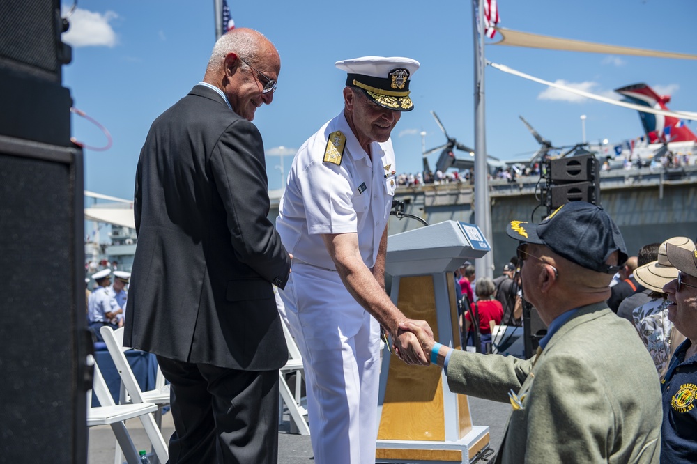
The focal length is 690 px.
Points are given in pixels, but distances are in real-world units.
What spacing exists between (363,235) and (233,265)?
2.92 feet

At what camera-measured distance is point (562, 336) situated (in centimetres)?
188

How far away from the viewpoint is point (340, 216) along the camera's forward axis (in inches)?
120

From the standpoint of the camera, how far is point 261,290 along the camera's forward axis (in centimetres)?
262

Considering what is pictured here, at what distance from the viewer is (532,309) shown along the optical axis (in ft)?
36.8

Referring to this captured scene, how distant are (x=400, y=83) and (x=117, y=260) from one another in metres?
68.4

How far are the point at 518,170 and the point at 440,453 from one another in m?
58.1

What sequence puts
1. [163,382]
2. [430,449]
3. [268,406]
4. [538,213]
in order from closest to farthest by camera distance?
[268,406] < [430,449] < [163,382] < [538,213]

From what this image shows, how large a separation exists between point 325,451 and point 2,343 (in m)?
2.06

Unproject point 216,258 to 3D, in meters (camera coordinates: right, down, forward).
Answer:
(-0.49, 0.10, 2.57)

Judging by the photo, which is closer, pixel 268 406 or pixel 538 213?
pixel 268 406

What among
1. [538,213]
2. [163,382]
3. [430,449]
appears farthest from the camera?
[538,213]

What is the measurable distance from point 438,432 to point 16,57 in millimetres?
3385

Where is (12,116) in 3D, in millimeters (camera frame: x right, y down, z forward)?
(-609, -209, 1255)

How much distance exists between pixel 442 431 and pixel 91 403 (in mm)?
3615

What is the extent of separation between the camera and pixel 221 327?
99.3 inches

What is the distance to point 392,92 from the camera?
10.6 ft

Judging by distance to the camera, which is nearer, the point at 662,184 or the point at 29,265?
the point at 29,265

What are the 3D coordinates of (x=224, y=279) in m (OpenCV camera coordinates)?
(-0.46, 0.18, 2.56)

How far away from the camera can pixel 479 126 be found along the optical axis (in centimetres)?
1817

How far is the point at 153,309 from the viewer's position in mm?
2549

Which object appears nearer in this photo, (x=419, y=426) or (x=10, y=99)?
(x=10, y=99)

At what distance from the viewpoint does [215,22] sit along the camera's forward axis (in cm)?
1134
